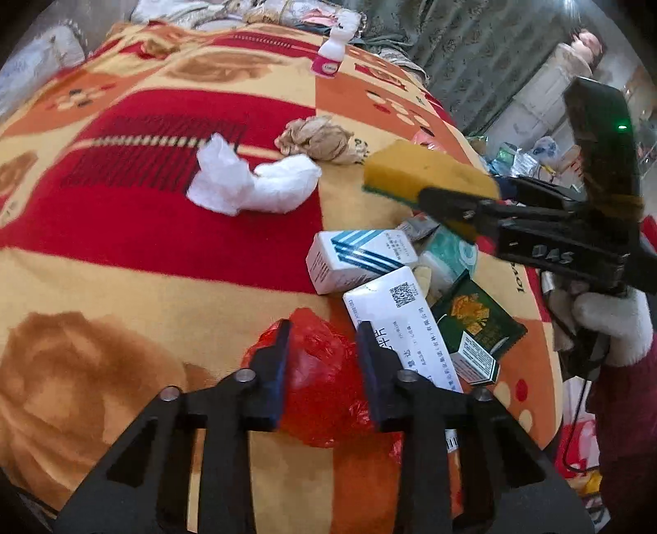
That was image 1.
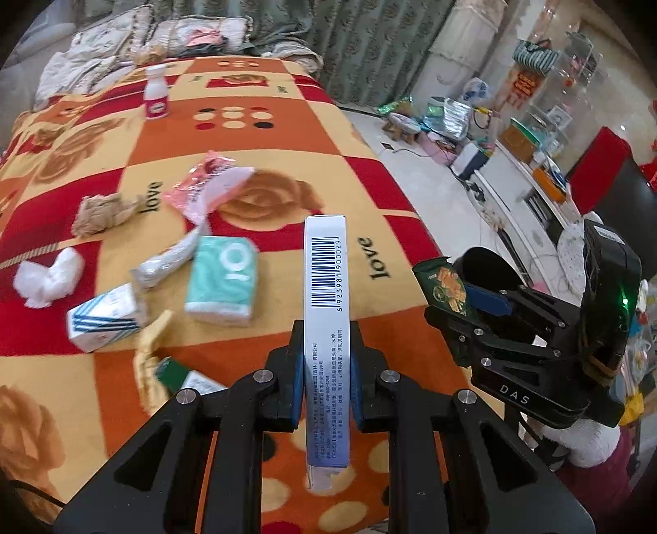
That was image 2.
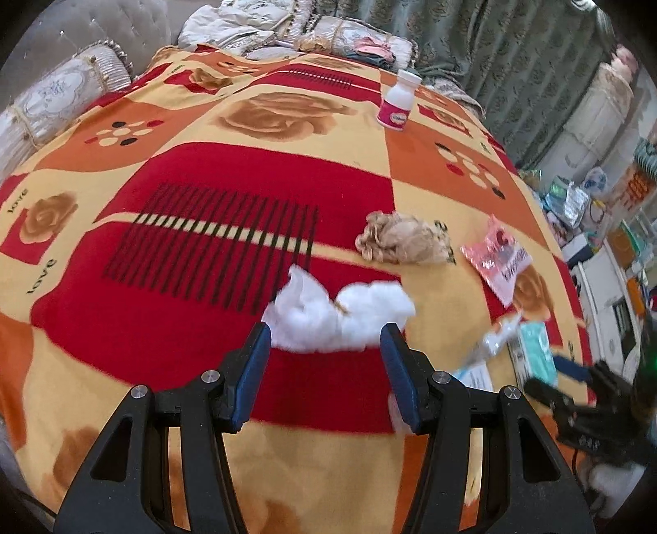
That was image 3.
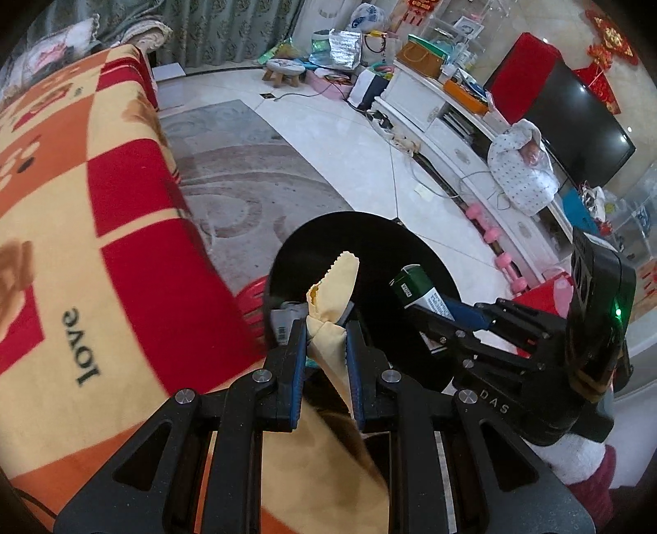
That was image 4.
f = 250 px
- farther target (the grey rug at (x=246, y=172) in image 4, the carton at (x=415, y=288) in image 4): grey rug
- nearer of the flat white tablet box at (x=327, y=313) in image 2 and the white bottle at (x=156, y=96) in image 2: flat white tablet box
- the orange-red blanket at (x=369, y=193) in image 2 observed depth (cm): 34
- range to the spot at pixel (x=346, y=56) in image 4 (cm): 131
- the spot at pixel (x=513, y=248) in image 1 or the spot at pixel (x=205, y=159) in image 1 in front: spot at pixel (x=513, y=248) in image 1
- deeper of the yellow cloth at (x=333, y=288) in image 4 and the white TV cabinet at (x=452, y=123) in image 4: white TV cabinet
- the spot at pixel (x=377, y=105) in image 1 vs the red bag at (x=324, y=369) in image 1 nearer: red bag at (x=324, y=369) in image 1
